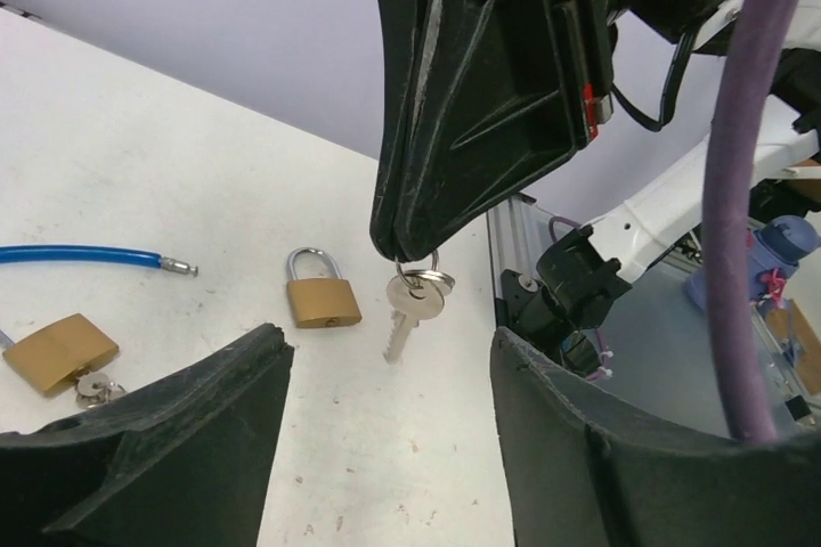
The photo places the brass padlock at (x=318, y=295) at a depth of 48.9 cm.
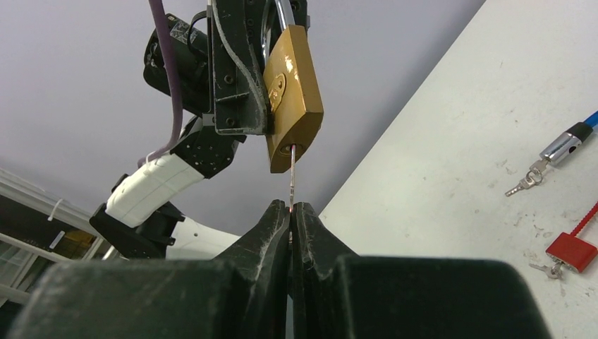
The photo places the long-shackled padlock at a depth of 14.3 cm.
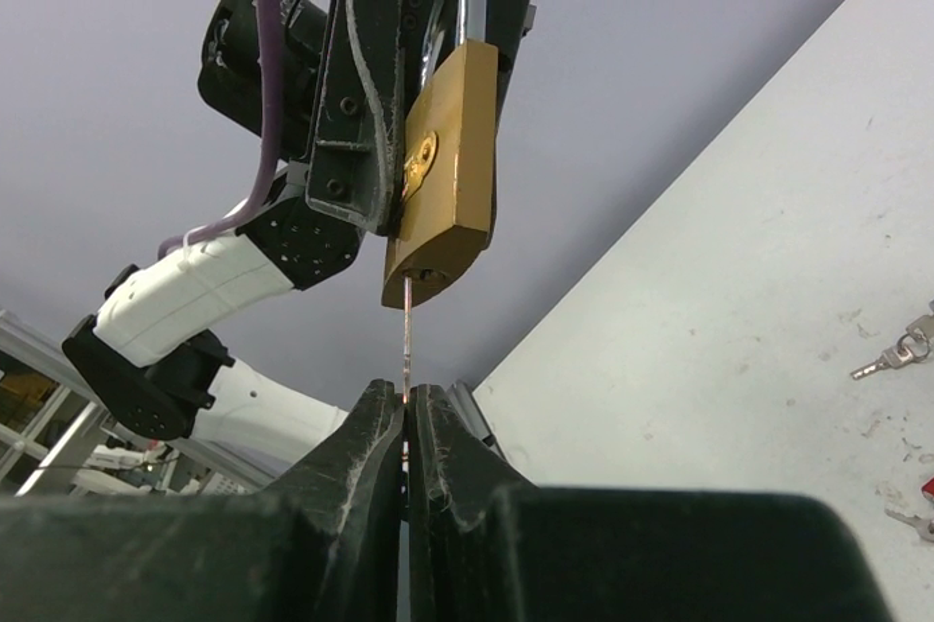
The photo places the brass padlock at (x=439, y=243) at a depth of 14.0 cm.
